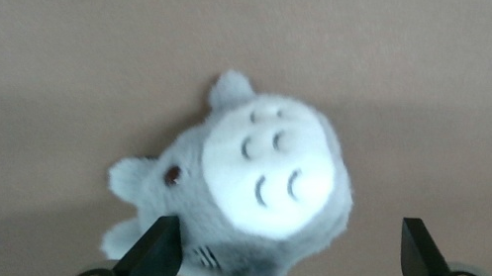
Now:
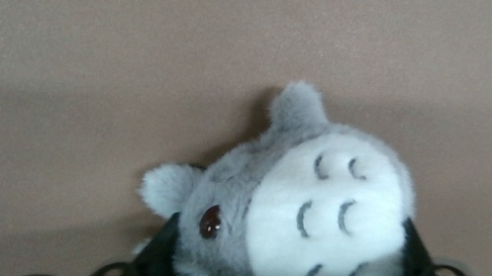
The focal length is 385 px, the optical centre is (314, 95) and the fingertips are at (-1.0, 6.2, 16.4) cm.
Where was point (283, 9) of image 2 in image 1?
[241, 7]
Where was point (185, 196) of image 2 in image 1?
[146, 175]
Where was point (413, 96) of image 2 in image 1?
[357, 82]
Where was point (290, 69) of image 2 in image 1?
[248, 59]
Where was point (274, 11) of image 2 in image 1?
[233, 9]
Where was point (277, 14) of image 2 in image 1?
[235, 12]
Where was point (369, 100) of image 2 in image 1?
[318, 86]
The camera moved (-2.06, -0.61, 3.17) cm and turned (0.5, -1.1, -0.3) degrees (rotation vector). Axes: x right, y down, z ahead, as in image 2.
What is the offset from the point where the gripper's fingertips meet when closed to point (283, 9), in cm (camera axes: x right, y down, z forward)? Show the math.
In image 1: (241, 7)
Lens distortion: small
With the camera's turn undone = (241, 7) rotated by (-0.5, 1.1, 0.3) degrees = (249, 10)
Shift in x = 249 − 283 = -34 px
Pixels from centre = 249 − 314 = -65 px
Depth = (focal length × move right − pixels from centre × move ahead) ÷ shift = (385 × (-2.06) − (-65) × 3.17) ÷ (-34) = (-793.1 − (-206.05)) ÷ (-34) = -587.05 ÷ (-34) = 17.3 cm
Right of the camera = (x − centre x) × depth ÷ focal length = (283 − 314) × 17.3 ÷ 385 = -1.4 cm
Down from the camera = (y − centre y) × depth ÷ focal length = (9 − 95) × 17.3 ÷ 385 = -3.9 cm
From the fingertips = (right, down, depth) − fingertips = (-1.4, -3.9, 17.3) − (-1.0, 6.2, 16.4) = (-0.4, -10.1, 0.9) cm
Would the fingertips close on that exact spot? no
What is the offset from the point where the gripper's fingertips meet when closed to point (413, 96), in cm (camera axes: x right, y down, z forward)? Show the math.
In image 1: (357, 82)
Lens distortion: small
With the camera's turn undone = (357, 82) rotated by (-0.5, 1.1, 0.3) degrees = (365, 86)
Shift in x = 365 − 413 = -48 px
Pixels from centre = 365 − 314 = 51 px
Depth = (focal length × move right − pixels from centre × move ahead) ÷ shift = (385 × (-2.06) − 51 × 3.17) ÷ (-48) = (-793.1 − 161.67) ÷ (-48) = -954.77 ÷ (-48) = 19.9 cm
Right of the camera = (x − centre x) × depth ÷ focal length = (413 − 314) × 19.9 ÷ 385 = 5.1 cm
Down from the camera = (y − centre y) × depth ÷ focal length = (96 − 95) × 19.9 ÷ 385 = 0.1 cm
From the fingertips = (right, down, depth) − fingertips = (5.1, 0.1, 19.9) − (-1.0, 6.2, 16.4) = (6.1, -6.1, 3.5) cm
Would the fingertips close on that exact spot? no
